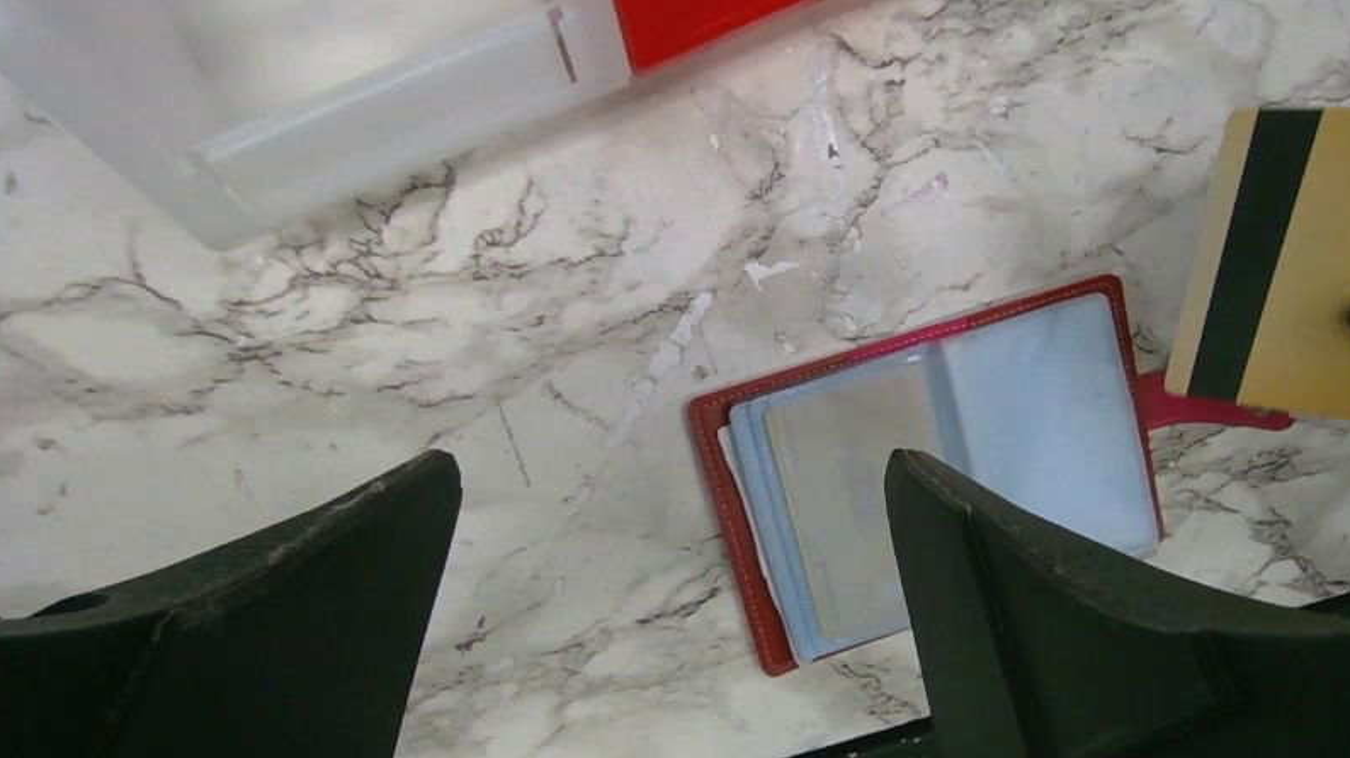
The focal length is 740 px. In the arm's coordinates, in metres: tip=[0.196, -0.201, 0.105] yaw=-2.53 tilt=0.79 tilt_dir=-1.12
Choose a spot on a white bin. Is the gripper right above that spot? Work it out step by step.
White bin: at (266, 80)
Where the gripper would land: (640, 405)
Gap right in the image ≈ -0.108 m
Gap up in the image ≈ 0.099 m
Image right, in the arm's axes = (cos(yaw), sin(yaw)) = (cos(-2.53), sin(-2.53)) = (-0.819, -0.574)
Image up, in the arm's axes = (-sin(yaw), cos(yaw)) = (0.574, -0.819)
Move = gap right × image right + gap up × image up = -0.108 × (-0.819, -0.574) + 0.099 × (0.574, -0.819) = (0.145, -0.019) m
Target = tip + move = (0.196, -0.201) + (0.145, -0.019) = (0.341, -0.220) m
Length of the move = √(0.145² + (-0.019)²) = 0.146 m
Lined up (within 0.02 m)? 0.146 ≥ 0.02, so no
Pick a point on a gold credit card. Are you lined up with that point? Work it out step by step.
Gold credit card: at (1311, 245)
Where the gripper would land: (640, 405)
Gap right in the image ≈ 0.167 m
Gap up in the image ≈ 0.048 m
Image right, in the arm's axes = (cos(yaw), sin(yaw)) = (cos(-2.53), sin(-2.53)) = (-0.819, -0.574)
Image up, in the arm's axes = (-sin(yaw), cos(yaw)) = (0.574, -0.819)
Move = gap right × image right + gap up × image up = 0.167 × (-0.819, -0.574) + 0.048 × (0.574, -0.819) = (-0.109, -0.135) m
Target = tip + move = (0.196, -0.201) + (-0.109, -0.135) = (0.087, -0.336) m
Length of the move = √((-0.109)² + (-0.135)²) = 0.174 m
Lined up (within 0.02 m)? 0.174 ≥ 0.02, so no
